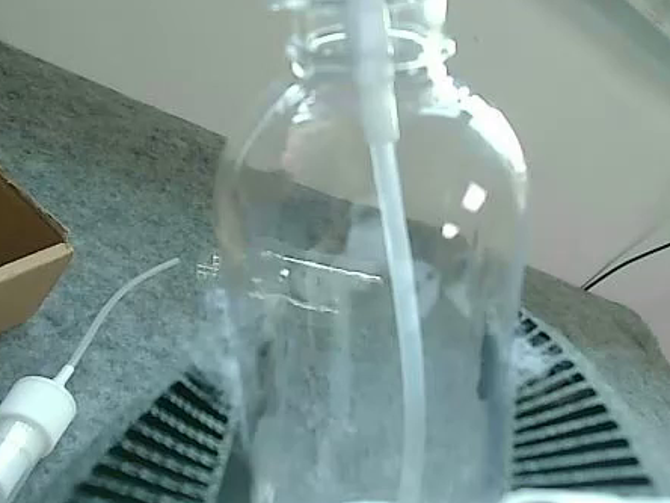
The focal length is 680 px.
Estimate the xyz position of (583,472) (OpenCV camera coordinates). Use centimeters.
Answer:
(3.2, 2.8, 8.8)

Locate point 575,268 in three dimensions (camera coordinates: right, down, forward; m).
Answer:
(0.239, 0.016, 0.677)

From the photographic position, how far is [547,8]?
1.582 ft

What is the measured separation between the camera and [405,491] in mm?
108

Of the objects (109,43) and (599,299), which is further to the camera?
(599,299)

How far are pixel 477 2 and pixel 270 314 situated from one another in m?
0.422

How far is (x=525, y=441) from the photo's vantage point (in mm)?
93

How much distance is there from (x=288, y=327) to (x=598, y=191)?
573 millimetres

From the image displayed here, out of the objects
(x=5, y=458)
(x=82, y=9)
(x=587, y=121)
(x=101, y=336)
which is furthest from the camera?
(x=587, y=121)

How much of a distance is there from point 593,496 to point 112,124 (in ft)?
1.330

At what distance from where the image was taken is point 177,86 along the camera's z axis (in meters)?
0.452

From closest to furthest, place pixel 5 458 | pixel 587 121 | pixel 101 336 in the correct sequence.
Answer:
1. pixel 5 458
2. pixel 101 336
3. pixel 587 121

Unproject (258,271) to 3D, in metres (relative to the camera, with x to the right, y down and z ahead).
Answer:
(-0.011, 0.003, 0.101)

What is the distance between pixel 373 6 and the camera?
0.080m

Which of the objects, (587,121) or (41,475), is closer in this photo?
(41,475)

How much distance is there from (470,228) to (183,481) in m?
0.052

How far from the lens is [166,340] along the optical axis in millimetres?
309

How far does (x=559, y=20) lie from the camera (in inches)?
19.33

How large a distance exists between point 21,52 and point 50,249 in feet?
0.789

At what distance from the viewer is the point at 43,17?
403 mm

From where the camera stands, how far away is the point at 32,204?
0.262 metres

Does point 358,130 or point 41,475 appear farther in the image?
point 41,475

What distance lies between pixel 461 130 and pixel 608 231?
0.614 meters
